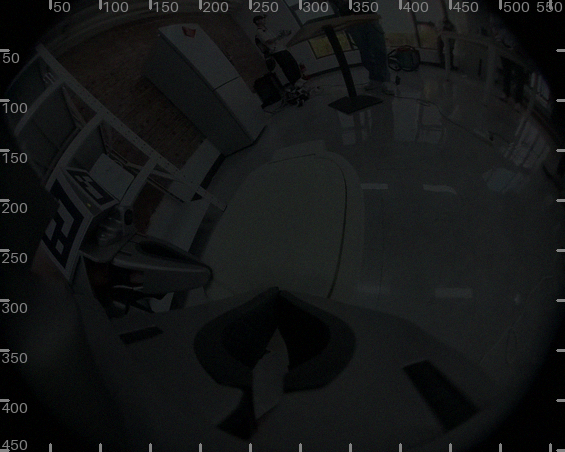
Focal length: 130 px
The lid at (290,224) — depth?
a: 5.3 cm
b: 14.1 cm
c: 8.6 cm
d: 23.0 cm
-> b
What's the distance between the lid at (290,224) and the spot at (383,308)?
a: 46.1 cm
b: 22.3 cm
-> a
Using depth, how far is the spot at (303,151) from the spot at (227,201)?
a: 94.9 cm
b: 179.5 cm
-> a
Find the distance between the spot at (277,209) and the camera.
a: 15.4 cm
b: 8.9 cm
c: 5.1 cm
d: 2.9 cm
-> a
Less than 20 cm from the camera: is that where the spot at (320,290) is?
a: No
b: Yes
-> b
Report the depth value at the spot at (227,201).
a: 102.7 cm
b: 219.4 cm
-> a
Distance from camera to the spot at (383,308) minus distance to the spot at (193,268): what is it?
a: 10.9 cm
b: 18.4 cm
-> b
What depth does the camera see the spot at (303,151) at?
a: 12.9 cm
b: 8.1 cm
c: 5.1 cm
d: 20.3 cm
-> d
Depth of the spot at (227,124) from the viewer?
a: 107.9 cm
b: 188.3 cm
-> a
